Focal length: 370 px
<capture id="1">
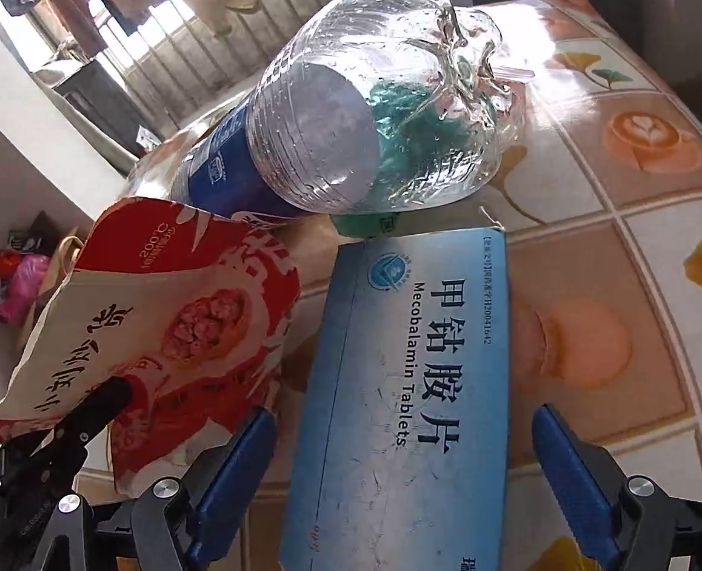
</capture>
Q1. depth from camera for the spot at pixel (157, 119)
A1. 211.3 cm

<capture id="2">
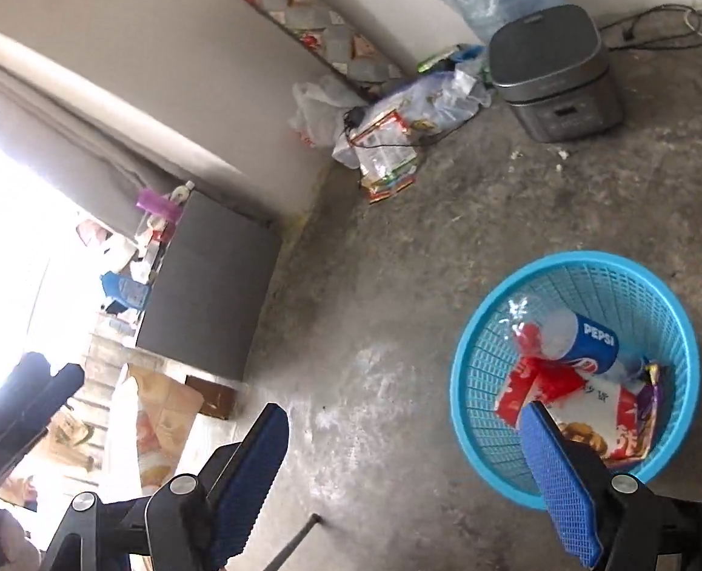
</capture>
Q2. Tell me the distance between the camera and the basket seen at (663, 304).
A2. 24.7 cm

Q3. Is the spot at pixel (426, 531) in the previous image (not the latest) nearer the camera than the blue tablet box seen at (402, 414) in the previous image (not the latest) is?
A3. Yes

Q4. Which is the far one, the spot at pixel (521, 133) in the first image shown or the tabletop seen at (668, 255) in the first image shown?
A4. The spot at pixel (521, 133) in the first image shown

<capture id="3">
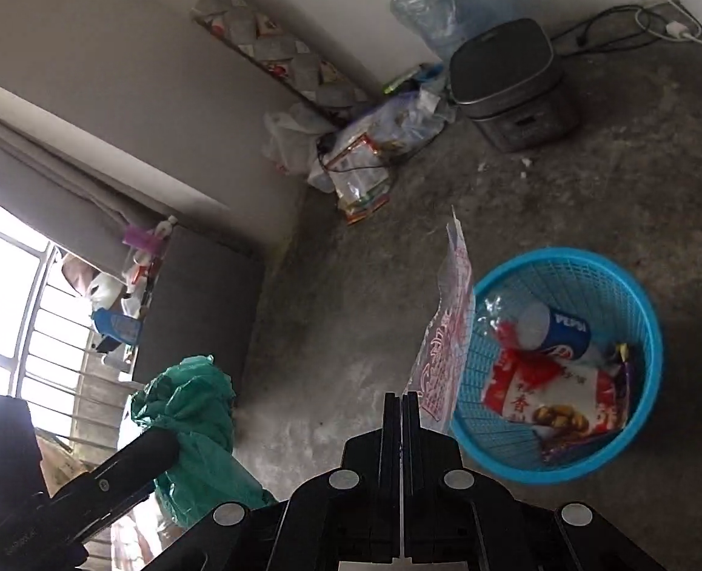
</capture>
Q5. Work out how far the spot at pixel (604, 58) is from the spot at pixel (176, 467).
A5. 106.5 cm

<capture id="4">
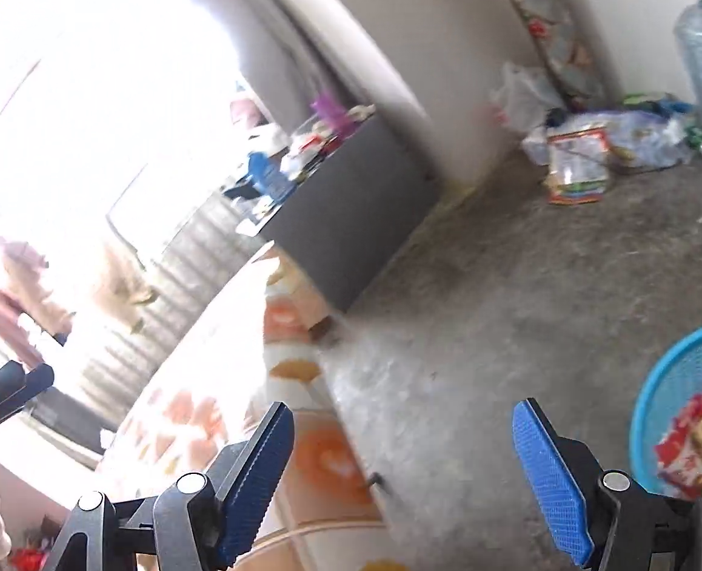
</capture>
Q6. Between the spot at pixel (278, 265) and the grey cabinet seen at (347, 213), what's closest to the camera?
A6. The spot at pixel (278, 265)

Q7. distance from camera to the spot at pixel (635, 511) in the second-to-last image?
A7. 32.4 cm

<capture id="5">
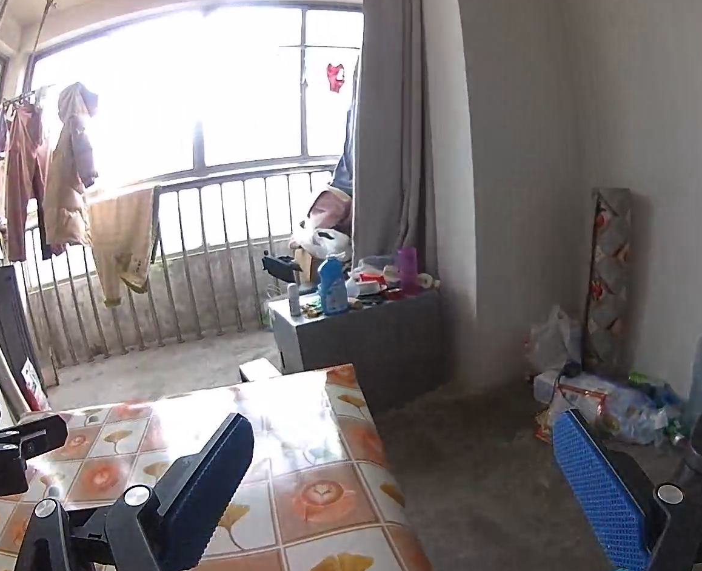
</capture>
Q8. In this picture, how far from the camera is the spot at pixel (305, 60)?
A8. 243.2 cm

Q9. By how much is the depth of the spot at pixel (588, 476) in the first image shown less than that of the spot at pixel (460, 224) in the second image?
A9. 69.8 cm

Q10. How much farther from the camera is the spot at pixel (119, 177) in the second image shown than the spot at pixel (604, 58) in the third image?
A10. 63.0 cm

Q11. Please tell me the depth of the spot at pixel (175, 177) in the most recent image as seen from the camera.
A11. 231.5 cm

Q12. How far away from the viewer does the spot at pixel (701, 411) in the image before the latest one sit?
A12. 26.4 cm

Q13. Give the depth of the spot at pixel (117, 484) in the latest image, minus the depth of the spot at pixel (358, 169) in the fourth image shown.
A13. -81.7 cm

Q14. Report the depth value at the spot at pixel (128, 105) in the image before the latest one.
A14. 187.8 cm

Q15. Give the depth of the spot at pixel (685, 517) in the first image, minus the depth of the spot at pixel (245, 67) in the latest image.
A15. -228.8 cm

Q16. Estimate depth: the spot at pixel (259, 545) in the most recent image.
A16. 27.3 cm

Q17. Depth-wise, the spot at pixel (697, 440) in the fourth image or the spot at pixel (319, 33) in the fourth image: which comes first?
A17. The spot at pixel (697, 440) in the fourth image

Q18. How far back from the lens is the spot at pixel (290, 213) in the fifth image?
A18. 247.4 cm

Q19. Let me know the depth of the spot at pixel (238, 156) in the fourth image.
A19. 160.0 cm

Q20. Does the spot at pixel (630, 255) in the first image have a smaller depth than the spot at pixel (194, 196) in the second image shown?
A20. Yes

